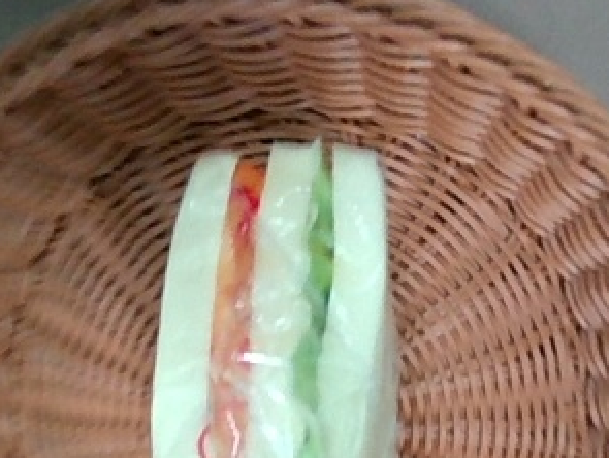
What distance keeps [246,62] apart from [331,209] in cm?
10.2

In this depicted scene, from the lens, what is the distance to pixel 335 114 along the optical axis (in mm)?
286

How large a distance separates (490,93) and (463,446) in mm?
125

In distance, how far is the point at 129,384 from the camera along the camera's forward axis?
301 millimetres

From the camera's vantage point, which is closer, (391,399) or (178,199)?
(391,399)

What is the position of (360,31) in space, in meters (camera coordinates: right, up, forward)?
(0.017, 0.058, 0.249)

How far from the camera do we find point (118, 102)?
276 millimetres

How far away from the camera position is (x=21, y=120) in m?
0.27

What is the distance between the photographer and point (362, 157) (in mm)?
202

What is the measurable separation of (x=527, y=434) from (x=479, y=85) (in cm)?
12.5

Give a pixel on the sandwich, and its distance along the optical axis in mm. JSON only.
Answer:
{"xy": [277, 434], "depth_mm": 145}

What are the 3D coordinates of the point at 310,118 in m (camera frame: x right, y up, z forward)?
(0.003, 0.038, 0.289)

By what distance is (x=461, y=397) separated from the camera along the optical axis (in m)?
0.28

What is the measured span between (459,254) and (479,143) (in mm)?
40

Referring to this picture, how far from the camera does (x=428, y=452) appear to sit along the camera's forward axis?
282mm

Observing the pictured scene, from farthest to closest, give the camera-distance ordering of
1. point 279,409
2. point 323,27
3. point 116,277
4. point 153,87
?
1. point 116,277
2. point 153,87
3. point 323,27
4. point 279,409

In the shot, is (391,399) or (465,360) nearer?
(391,399)

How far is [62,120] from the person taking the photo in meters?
0.28
